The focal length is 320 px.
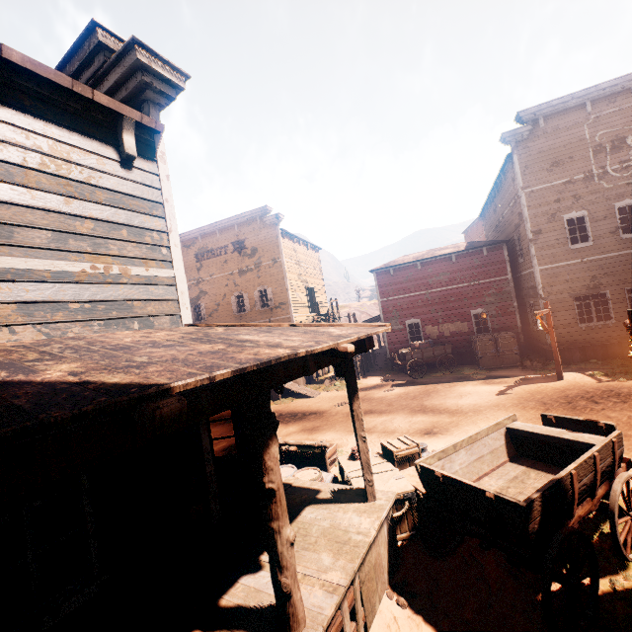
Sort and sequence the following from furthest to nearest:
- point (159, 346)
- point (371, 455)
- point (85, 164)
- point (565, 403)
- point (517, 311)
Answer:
point (517, 311) > point (565, 403) > point (371, 455) > point (85, 164) > point (159, 346)

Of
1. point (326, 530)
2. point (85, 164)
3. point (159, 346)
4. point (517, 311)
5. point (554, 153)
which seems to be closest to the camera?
point (159, 346)

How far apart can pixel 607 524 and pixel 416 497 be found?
2921 millimetres

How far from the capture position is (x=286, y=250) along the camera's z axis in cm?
2291

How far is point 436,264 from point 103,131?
19499 mm

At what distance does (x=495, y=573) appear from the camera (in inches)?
181

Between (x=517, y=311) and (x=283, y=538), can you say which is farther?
(x=517, y=311)

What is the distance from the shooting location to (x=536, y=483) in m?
4.95

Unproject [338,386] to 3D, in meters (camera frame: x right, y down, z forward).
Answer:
(1.33, 4.23, 18.95)

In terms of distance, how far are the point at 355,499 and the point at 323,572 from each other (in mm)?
1553

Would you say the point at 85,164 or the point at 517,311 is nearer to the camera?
the point at 85,164

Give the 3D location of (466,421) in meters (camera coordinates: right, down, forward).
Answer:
(5.05, 3.53, 10.60)

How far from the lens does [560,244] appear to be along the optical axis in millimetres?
15656

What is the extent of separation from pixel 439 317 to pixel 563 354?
6606 millimetres

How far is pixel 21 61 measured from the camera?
321cm

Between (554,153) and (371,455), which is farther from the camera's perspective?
(554,153)

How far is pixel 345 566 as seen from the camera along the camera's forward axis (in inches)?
152

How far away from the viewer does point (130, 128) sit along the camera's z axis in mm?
4219

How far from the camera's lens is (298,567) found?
3957 millimetres

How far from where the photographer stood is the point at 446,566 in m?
4.86

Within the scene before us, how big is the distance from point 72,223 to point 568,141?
2059cm

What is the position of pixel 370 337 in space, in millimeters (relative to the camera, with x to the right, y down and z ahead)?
(924, 358, 5328)

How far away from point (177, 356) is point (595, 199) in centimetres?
2007
